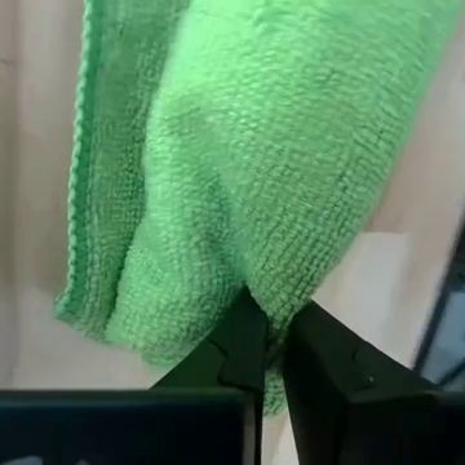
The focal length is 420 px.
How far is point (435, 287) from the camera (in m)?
0.24
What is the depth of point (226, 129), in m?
0.09
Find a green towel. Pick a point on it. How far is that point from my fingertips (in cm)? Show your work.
Where the fingertips would meet: pixel (279, 309), depth ≈ 11.0 cm
Green towel: pixel (251, 96), depth ≈ 9.1 cm
Ahead = object depth - fingertip depth = 9.1 - 11.0 = -1.9 cm
Right of the fingertips ≈ -0.8 cm
Down from the fingertips ≈ -5.0 cm
Straight-line distance = √(ahead² + right² + down²) = √((-1.9)² + (-0.8)² + (-5.0)²) = 5.4 cm
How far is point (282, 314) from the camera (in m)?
0.09
